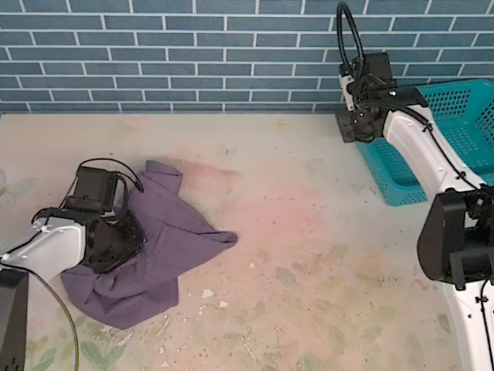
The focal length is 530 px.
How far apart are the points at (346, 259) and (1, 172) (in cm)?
73.1
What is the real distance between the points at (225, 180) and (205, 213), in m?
0.099
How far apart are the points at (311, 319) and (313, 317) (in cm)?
0.6
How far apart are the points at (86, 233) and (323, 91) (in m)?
0.716
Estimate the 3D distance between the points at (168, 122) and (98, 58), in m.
0.215
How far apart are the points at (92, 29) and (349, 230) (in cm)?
66.2
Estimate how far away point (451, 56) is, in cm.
115.4
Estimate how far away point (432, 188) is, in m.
0.683
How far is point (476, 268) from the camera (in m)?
0.685
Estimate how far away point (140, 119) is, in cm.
123.2
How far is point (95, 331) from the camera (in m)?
0.906
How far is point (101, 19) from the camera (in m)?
1.074
